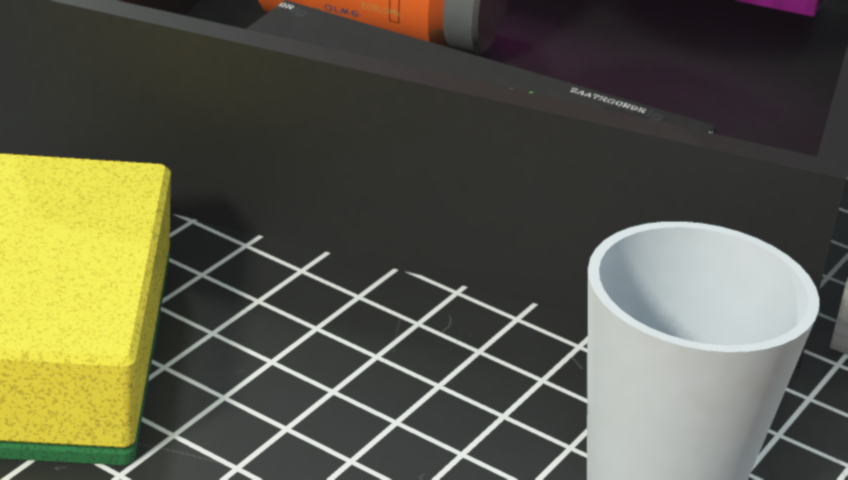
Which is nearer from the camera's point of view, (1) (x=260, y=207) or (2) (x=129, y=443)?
(2) (x=129, y=443)

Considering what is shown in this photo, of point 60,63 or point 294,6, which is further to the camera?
point 294,6

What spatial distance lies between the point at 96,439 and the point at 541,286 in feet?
0.565

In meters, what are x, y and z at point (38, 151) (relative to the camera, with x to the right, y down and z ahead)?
(-0.141, -0.032, 0.678)

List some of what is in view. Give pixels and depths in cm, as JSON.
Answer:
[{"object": "cup", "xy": [681, 383], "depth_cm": 50.7}]

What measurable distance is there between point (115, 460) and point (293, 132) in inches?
5.67

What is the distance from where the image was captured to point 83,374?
53.4 centimetres

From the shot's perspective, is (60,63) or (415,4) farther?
(415,4)

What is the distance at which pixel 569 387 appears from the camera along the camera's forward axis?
60.6cm

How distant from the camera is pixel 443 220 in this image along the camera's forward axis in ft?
2.098

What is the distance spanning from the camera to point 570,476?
567 millimetres

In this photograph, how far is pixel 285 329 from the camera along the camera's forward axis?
0.619m

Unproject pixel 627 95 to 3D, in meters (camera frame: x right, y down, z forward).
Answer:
(0.086, -0.061, 0.778)

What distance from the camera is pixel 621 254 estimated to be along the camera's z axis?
1.786ft

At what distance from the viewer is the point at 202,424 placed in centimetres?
57.3

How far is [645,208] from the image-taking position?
2.011ft

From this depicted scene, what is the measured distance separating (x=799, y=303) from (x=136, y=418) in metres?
0.198

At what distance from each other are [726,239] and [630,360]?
0.199ft
